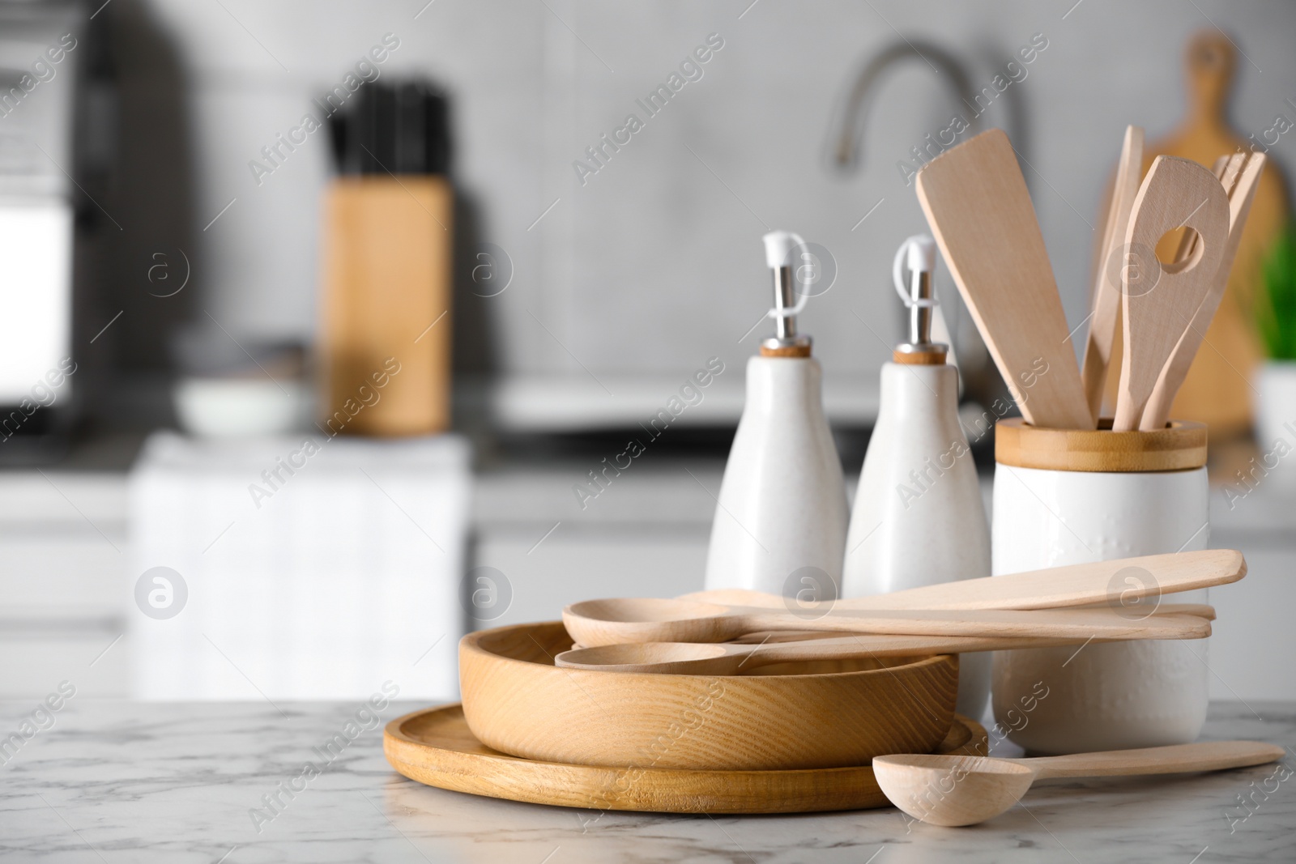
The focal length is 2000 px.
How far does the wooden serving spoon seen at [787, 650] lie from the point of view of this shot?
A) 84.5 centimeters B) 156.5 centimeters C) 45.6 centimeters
A
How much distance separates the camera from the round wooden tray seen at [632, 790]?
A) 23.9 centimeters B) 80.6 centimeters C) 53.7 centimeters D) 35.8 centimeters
B
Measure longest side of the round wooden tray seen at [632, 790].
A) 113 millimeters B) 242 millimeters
B
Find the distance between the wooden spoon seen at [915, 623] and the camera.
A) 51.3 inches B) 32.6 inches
B
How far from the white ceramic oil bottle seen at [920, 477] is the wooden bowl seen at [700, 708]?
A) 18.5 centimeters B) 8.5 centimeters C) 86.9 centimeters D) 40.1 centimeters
A
